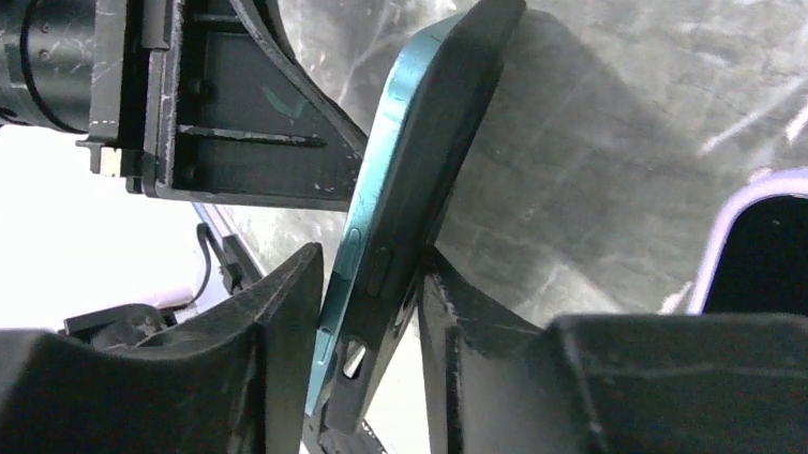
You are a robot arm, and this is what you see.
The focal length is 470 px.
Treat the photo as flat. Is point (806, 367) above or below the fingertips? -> below
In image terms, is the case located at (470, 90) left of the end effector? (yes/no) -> no
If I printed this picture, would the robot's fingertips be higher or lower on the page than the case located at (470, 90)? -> lower
